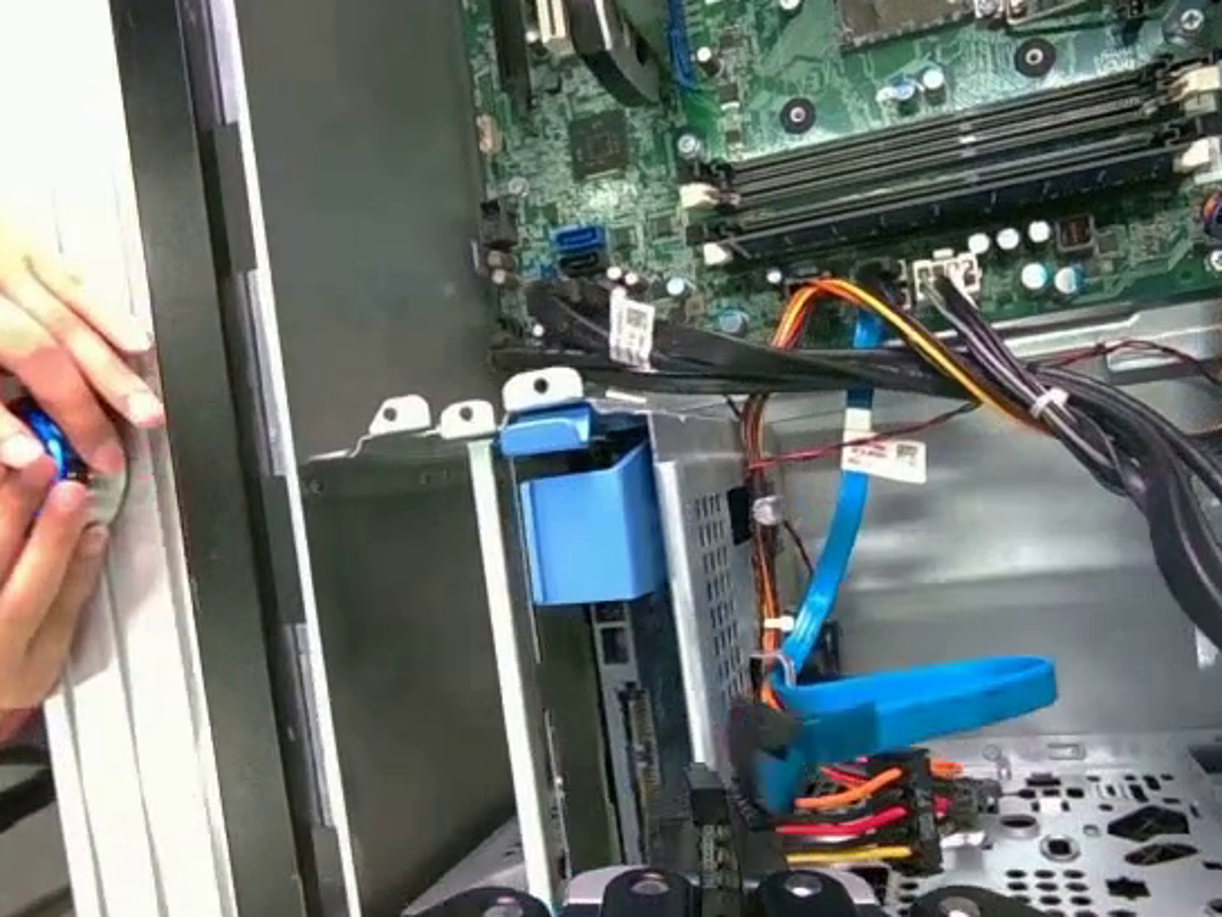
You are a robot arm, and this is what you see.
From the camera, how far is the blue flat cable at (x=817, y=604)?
Around 25.3 centimeters.
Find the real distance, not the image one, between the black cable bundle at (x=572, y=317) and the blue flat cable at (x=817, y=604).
Around 10.9 centimeters.
